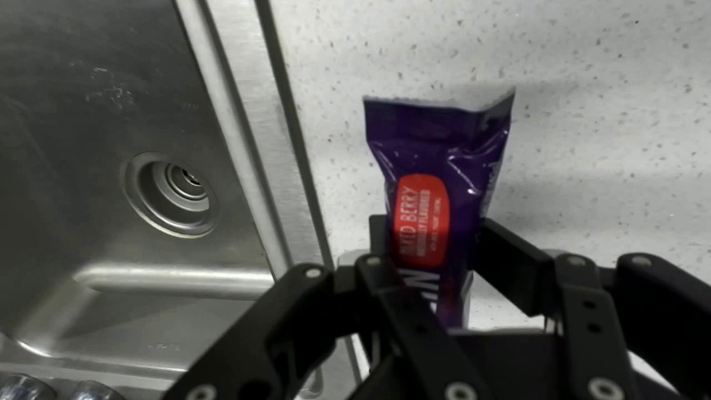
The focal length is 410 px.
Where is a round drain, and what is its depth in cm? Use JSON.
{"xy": [166, 188], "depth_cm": 49.4}
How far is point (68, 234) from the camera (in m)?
0.51
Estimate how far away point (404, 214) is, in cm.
13.9
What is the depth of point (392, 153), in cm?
13.3
